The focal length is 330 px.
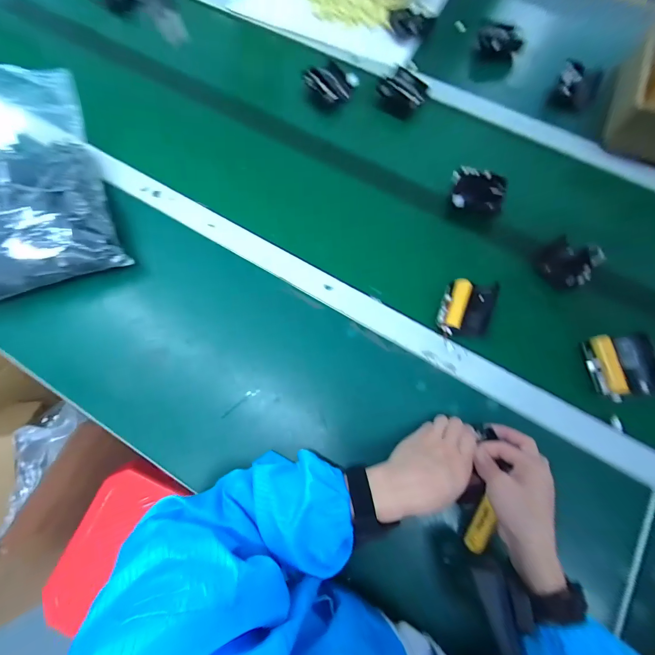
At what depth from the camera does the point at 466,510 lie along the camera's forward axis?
38.2 cm

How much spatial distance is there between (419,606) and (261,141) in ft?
2.456

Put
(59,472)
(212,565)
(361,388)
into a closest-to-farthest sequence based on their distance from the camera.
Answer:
(212,565), (361,388), (59,472)

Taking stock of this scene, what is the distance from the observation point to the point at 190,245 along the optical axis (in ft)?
1.695

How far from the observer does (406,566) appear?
1.245ft

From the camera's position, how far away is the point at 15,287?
1.462 ft

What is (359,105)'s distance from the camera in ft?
1.919

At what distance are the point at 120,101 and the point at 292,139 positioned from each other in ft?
0.987

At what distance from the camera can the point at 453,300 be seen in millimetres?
462

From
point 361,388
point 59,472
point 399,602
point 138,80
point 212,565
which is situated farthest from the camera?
point 59,472

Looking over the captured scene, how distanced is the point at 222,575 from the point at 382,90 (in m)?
0.706

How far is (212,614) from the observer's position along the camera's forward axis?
22.0 centimetres

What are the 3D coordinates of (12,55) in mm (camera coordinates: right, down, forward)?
(-770, -665, 798)

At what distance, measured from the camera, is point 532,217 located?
2.374 feet

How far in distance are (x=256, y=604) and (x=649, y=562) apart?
0.453 meters

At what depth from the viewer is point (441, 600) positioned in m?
0.365

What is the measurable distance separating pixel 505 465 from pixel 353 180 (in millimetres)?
524

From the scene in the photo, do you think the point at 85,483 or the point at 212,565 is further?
the point at 85,483

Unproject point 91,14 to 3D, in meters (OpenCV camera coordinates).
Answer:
(-0.563, -0.745, 0.777)

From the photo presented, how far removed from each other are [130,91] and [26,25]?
548mm

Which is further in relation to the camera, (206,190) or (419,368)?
(206,190)

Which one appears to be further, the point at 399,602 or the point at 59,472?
the point at 59,472

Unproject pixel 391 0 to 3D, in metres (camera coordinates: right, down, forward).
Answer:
(0.127, -0.652, 0.651)
